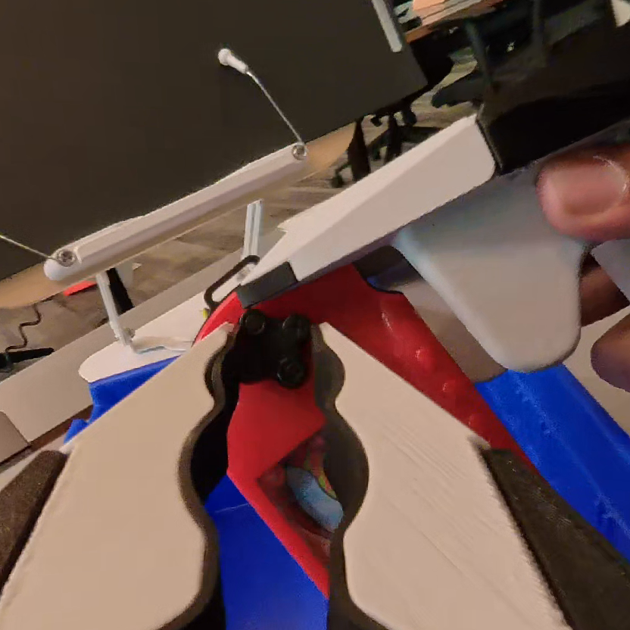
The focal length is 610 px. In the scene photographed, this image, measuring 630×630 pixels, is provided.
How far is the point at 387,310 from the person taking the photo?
15.9 centimetres

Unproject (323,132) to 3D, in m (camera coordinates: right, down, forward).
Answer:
(0.004, -0.139, 0.503)

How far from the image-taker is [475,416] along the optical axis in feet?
0.513

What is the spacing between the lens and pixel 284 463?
155 mm

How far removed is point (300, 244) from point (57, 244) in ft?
1.062

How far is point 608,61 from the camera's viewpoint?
136mm

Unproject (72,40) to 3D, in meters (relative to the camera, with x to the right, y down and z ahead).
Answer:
(-0.170, -0.186, 0.441)

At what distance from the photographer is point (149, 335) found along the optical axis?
1.971 ft

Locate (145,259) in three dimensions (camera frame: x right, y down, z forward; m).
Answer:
(-0.919, -0.278, 3.285)

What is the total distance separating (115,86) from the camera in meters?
0.448

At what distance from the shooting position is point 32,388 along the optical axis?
0.581 meters

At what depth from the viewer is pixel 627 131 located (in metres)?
0.151

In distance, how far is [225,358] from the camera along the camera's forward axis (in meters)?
0.119
